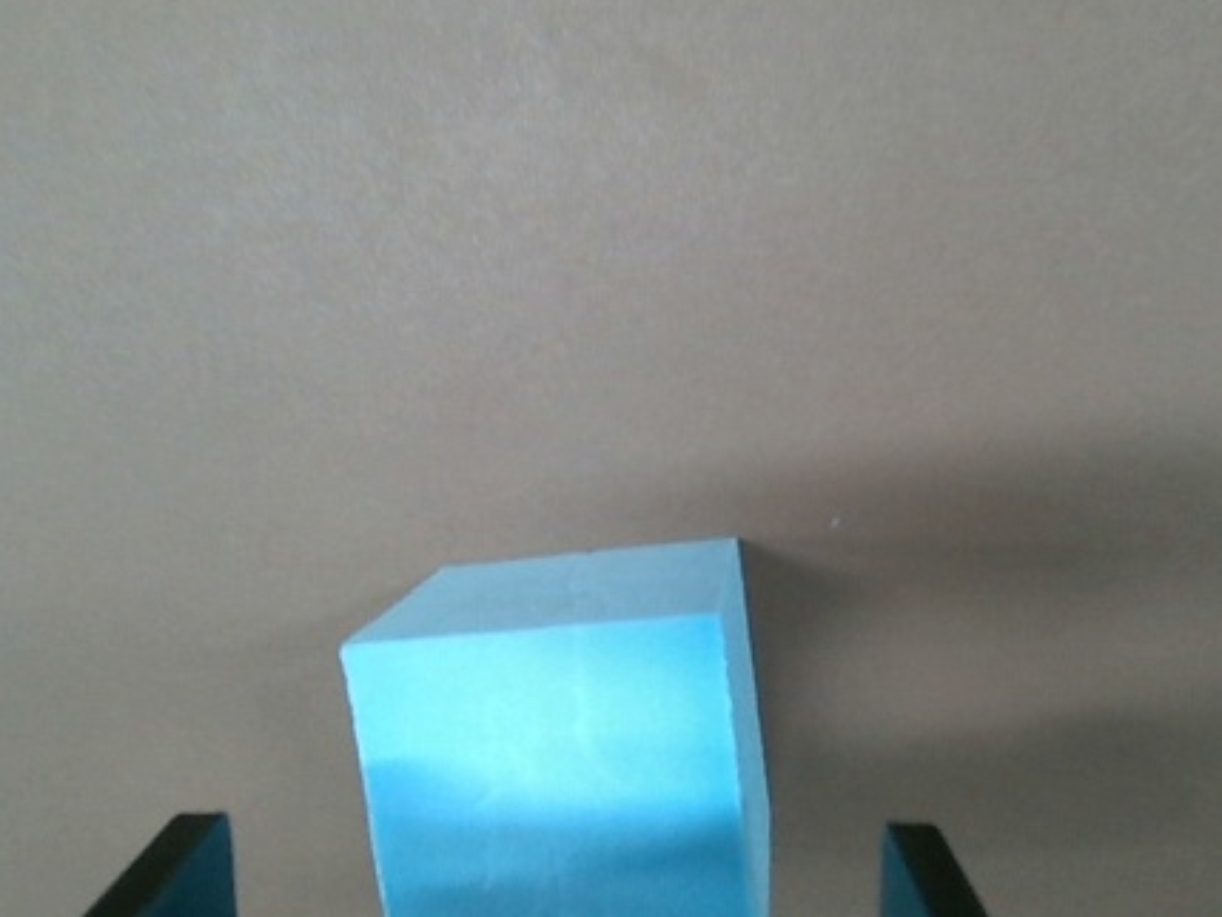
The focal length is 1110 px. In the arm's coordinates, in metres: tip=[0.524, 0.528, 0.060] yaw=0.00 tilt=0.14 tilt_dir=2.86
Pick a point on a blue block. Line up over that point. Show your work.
Blue block: at (562, 776)
Where the gripper would land: (571, 834)
Offset right in the image ≈ -0.001 m
Offset up in the image ≈ 0.010 m
Image right, in the arm's axes = (cos(yaw), sin(yaw)) = (cos(0.00), sin(0.00)) = (1.000, 0.000)
Image up, in the arm's axes = (-sin(yaw), cos(yaw)) = (0.000, 1.000)
Move = offset right * image right + offset up * image up = -0.001 * (1.000, 0.000) + 0.010 * (0.000, 1.000) = (-0.001, 0.010) m
New position = tip + move = (0.524, 0.528) + (-0.001, 0.010) = (0.523, 0.538) m
Distance to move = sqrt((-0.001)^2 + 0.010^2) = 0.010 m
Already lined up (within 0.02 m)? 0.010 < 0.02, so yes
